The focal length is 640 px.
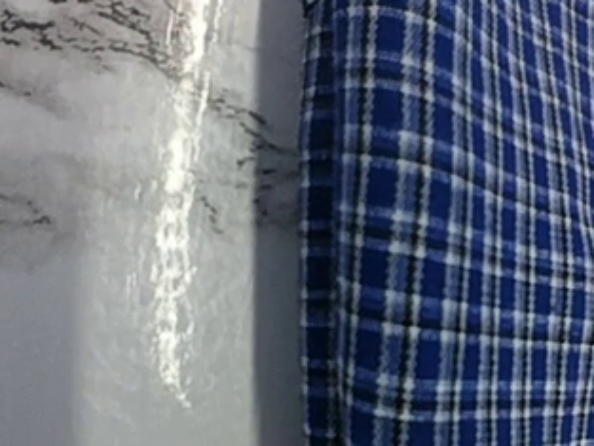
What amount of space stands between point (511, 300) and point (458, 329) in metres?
0.011

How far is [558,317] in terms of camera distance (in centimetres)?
9.3

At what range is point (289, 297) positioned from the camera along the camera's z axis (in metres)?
0.098

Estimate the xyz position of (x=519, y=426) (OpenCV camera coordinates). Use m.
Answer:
(0.033, 0.030, 0.087)

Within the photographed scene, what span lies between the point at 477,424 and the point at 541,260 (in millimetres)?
27

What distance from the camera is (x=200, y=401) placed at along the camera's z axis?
9.3 centimetres

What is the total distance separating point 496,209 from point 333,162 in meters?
0.024

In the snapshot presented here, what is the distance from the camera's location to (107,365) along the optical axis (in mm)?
88

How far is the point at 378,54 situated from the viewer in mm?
80

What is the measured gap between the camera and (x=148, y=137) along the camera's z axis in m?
0.092

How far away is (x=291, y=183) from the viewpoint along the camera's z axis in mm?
99

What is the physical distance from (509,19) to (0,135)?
0.078 meters

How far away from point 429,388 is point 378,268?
17mm

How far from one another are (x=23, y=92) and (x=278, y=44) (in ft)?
0.129

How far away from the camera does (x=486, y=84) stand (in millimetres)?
90

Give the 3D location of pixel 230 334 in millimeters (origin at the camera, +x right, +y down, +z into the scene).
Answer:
(-10, 17, 95)

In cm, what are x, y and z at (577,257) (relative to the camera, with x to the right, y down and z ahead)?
(4.5, 0.5, 9.6)

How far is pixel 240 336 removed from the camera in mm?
95
